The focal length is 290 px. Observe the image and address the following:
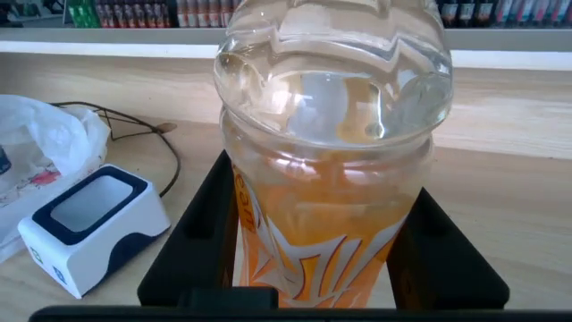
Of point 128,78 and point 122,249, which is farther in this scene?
point 128,78

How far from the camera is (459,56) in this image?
0.287 meters

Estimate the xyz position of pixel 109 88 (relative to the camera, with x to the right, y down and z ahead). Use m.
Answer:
(-0.374, -0.153, 0.617)

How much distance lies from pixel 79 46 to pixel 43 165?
0.199 m

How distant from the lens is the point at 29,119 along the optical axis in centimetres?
44.8

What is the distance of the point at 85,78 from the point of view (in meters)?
0.628

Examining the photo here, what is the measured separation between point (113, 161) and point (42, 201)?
0.154 meters

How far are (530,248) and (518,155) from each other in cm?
16.7

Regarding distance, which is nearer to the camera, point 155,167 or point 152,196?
point 152,196

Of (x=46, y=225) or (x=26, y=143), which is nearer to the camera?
(x=46, y=225)

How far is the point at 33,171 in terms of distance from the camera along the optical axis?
1.494ft

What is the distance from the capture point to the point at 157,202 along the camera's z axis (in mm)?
316

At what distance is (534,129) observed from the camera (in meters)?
0.387

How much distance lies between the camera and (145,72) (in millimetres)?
566

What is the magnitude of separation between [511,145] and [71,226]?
0.541m

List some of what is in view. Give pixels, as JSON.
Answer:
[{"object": "bottle", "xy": [331, 179]}]

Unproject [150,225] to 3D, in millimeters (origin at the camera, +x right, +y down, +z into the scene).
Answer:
(-146, 71, 315)

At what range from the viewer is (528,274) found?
27.5cm
